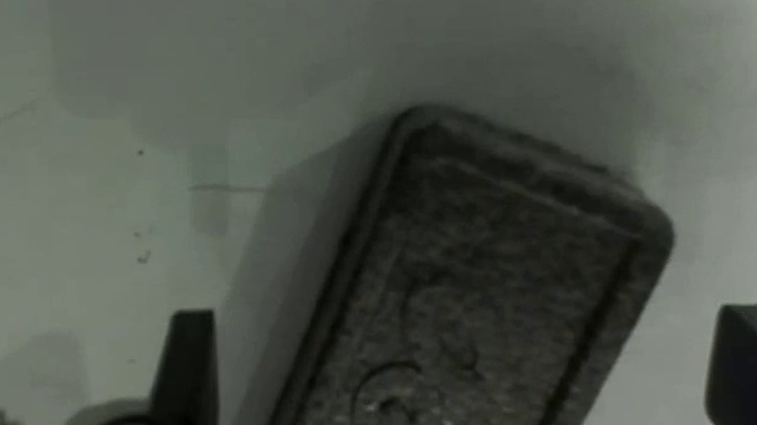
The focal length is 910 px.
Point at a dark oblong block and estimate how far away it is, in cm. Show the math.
Location: (467, 321)
Edges: (329, 272), (593, 404)
Size in pixels = √((593 - 329)² + (404 - 272)²) = 295 px
Actual size ≈ 5.8 cm
Distance = focal length × actual size / size in pixels = 910 × 5.8 / 295 = 17.9 cm
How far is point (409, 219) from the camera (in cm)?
17.7
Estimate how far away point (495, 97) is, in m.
0.184
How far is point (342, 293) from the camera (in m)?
0.183
